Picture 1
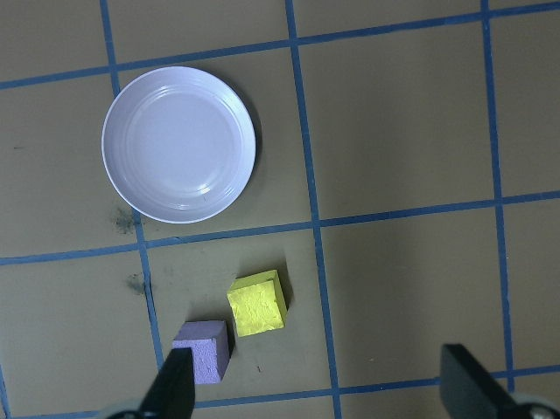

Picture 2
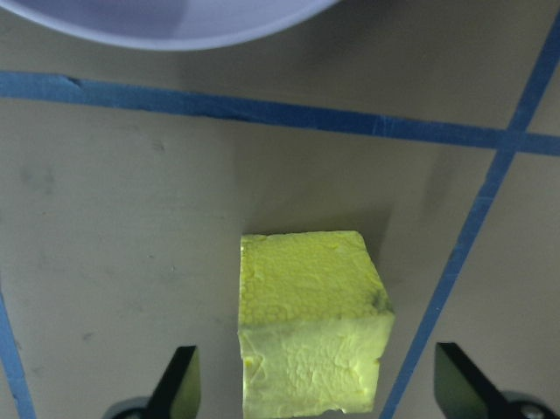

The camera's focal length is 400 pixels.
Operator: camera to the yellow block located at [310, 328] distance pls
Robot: ~0.154m
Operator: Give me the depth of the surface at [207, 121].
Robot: ~0.169m
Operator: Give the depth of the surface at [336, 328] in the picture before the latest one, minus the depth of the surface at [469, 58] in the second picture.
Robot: 0.392m
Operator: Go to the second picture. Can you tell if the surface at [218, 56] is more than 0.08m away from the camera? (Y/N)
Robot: Y
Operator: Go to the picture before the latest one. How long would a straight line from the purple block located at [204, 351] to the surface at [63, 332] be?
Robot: ~0.228m
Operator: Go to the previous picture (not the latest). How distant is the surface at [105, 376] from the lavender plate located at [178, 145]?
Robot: ~0.348m
